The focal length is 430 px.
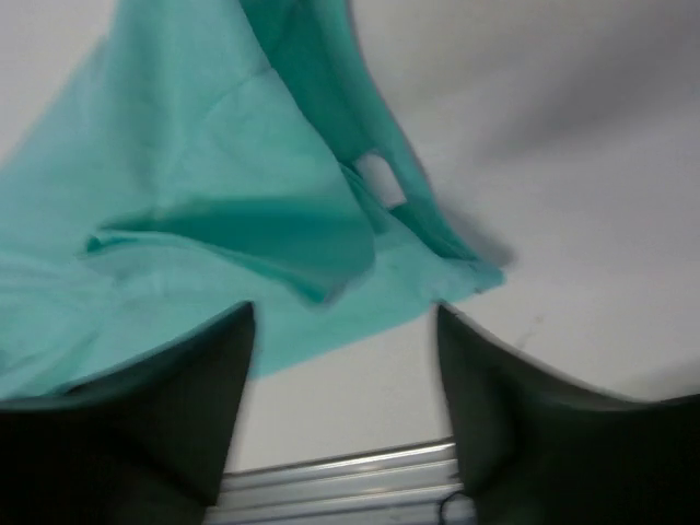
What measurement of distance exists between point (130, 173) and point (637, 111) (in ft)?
0.818

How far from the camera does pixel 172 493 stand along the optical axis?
84 mm

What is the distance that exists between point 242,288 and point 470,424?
188 mm

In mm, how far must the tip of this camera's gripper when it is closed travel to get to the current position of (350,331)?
118

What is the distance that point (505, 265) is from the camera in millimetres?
222

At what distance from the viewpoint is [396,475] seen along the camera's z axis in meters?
0.334

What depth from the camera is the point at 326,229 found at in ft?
0.728

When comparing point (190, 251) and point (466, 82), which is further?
point (190, 251)

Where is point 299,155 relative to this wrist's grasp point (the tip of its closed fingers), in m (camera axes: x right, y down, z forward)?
(-0.023, -0.068, 0.057)

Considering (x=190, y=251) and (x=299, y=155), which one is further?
(x=190, y=251)

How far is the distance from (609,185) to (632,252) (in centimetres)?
3.8

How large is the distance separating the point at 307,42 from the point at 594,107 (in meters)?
0.122

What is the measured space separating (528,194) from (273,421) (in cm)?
25.1

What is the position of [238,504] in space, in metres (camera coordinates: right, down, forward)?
(-0.116, 0.235, 0.411)

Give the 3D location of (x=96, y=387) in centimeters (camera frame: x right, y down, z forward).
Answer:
(-4.7, 2.3, 7.7)

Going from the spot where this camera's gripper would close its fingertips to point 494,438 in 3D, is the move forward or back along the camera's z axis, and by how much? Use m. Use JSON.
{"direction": "back", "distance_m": 0.067}

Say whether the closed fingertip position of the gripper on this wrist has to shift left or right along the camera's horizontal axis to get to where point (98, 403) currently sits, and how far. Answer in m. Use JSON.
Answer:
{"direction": "left", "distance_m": 0.034}

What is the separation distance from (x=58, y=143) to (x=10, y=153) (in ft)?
0.121

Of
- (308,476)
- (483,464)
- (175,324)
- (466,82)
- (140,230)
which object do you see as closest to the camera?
(483,464)

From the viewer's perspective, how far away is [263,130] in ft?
0.666

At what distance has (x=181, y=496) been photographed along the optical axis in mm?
88

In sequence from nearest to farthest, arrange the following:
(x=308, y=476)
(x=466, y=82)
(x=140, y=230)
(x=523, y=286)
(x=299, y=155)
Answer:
(x=466, y=82) → (x=299, y=155) → (x=523, y=286) → (x=140, y=230) → (x=308, y=476)

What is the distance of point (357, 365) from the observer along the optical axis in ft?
0.927

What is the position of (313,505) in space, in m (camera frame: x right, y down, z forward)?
(-0.041, 0.221, 0.384)

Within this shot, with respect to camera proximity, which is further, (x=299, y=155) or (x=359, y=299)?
(x=359, y=299)

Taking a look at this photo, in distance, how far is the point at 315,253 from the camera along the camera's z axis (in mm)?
226

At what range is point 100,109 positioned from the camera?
0.726 feet
